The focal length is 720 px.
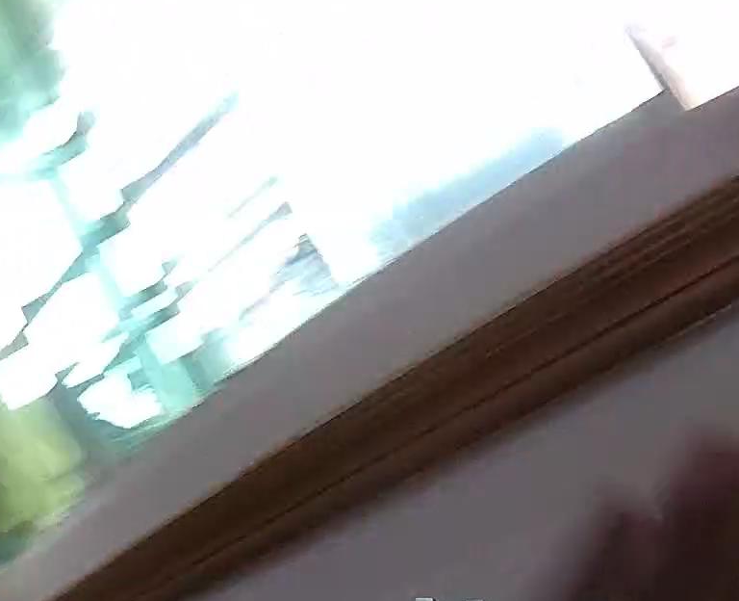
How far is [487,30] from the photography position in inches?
19.31

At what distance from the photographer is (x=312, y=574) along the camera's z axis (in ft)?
1.671

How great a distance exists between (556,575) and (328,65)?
16.96 inches

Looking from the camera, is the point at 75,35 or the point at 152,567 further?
the point at 75,35

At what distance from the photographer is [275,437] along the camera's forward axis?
554mm

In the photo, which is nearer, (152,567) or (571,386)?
(571,386)

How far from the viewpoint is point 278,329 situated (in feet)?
1.955

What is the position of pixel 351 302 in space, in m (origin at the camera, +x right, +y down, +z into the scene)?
(-0.013, 0.002, 0.522)

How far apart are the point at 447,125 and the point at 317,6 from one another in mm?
173

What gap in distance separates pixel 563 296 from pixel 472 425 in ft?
0.329

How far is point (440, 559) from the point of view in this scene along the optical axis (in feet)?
1.542

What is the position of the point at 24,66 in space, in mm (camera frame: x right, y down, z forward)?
(-400, -289, 746)

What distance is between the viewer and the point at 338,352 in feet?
1.731

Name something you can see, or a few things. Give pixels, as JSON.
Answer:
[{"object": "window", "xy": [282, 45]}]

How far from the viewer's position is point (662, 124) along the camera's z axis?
41.6 cm

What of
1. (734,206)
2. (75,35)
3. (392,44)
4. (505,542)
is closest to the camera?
(734,206)

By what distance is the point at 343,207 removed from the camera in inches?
22.62

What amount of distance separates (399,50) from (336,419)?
284 mm
